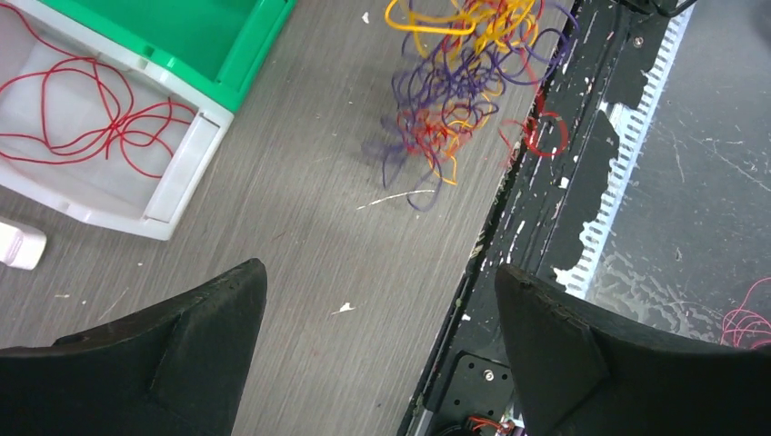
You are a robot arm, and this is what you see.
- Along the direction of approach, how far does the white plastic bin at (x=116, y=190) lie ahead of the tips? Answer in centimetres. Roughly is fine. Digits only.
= 16
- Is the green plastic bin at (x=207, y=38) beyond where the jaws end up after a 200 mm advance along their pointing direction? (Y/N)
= Y.
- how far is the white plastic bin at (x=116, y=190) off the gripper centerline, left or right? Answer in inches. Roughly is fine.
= 9 to the left
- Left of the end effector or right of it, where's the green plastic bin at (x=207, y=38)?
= left
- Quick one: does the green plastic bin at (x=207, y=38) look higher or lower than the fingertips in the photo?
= Higher.
